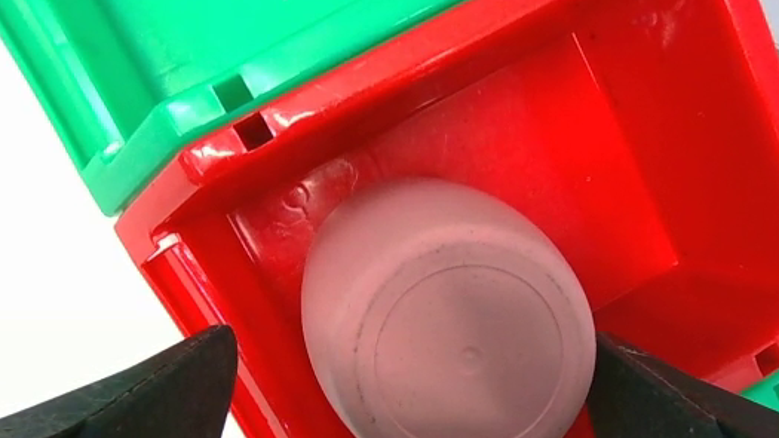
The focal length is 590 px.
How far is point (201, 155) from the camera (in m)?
0.13
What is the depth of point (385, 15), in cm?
13.0
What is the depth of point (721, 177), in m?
0.18
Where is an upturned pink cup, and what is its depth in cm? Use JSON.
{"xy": [451, 346], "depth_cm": 10.9}
